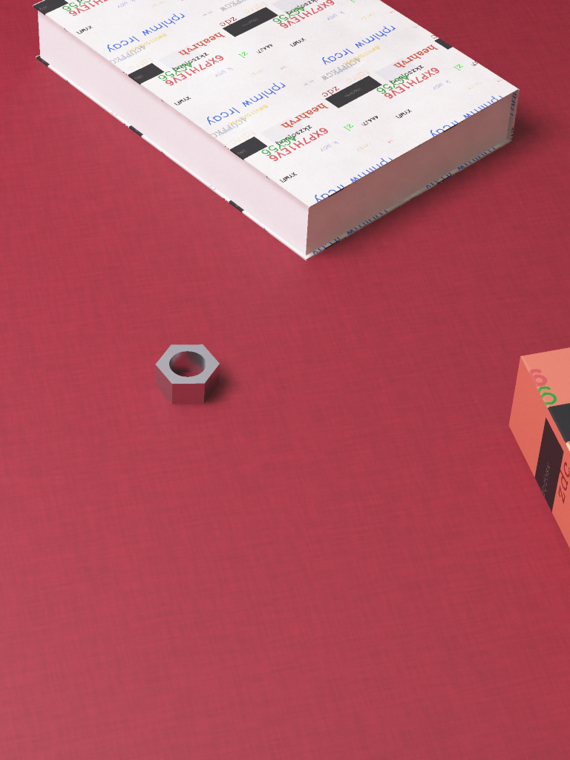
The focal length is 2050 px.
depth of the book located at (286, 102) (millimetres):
1054
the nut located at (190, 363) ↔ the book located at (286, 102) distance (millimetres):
172
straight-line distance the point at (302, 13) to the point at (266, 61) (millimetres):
49
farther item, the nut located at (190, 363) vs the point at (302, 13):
point at (302, 13)
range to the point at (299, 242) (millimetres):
1020
